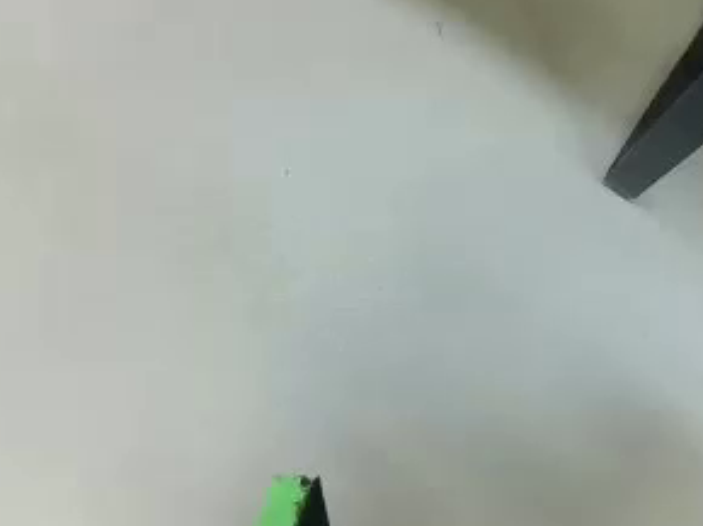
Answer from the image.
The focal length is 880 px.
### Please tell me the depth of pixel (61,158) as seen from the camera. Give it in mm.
257 millimeters

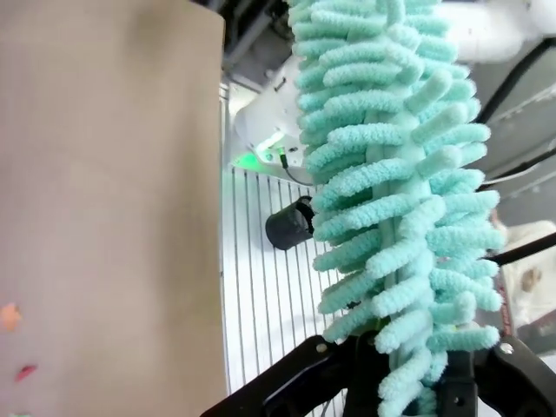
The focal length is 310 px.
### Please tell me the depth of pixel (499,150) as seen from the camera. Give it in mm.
2110 millimeters

